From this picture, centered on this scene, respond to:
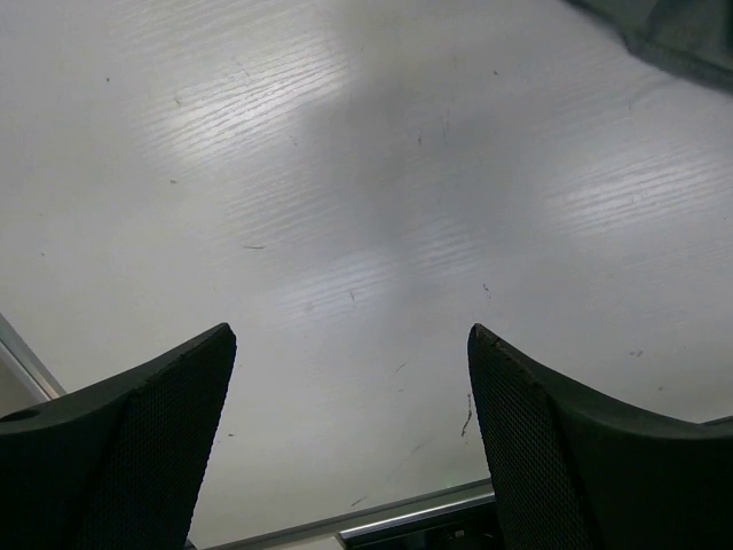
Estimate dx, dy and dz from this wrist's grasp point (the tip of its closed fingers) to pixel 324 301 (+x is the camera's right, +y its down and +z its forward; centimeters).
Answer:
(-2.1, -0.2, 13.9)

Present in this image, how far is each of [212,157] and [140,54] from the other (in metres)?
0.06

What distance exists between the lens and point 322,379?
0.32 metres

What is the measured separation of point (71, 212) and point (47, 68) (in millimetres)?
77

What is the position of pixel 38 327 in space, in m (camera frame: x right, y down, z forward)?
(-0.217, 0.032, 0.294)

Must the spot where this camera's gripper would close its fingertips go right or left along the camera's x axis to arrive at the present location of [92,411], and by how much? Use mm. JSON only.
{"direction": "left", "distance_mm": 40}

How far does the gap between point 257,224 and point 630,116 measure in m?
0.22

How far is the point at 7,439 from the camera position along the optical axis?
0.181 feet

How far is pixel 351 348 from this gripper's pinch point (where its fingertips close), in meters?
0.16

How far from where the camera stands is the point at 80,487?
2.72 inches

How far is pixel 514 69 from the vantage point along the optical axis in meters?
0.23

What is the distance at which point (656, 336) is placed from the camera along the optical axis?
0.30 metres

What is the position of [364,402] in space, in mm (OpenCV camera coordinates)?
(-1, 89, 325)

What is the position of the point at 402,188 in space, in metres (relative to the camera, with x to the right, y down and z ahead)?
(0.021, -0.052, 0.257)

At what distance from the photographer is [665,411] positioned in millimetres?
331

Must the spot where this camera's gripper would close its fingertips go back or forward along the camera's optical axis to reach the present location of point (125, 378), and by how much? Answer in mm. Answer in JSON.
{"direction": "back", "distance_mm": 53}

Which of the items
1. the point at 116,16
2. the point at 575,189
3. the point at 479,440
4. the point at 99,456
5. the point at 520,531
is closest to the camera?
the point at 99,456

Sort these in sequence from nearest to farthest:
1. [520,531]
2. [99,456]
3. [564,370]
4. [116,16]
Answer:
[99,456] < [520,531] < [116,16] < [564,370]

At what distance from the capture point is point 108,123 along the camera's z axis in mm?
240

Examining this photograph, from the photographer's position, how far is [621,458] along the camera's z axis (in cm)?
5.7

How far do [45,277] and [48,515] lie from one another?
0.27 metres

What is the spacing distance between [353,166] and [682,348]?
256 millimetres

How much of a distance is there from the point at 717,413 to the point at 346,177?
12.77 inches

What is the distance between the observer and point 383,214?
0.865 feet

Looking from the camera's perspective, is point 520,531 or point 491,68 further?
point 491,68

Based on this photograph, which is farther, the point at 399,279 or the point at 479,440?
the point at 479,440

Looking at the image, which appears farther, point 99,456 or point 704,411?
point 704,411
